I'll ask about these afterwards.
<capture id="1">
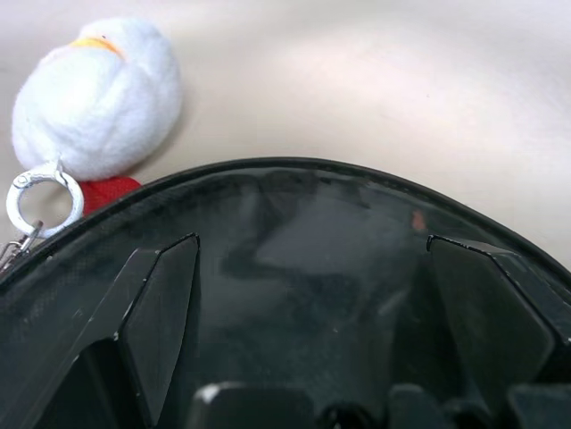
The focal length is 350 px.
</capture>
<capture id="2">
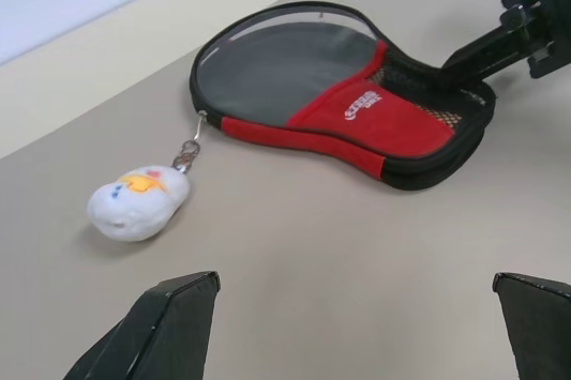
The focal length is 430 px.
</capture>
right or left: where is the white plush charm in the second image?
left
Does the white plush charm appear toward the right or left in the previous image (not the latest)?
left
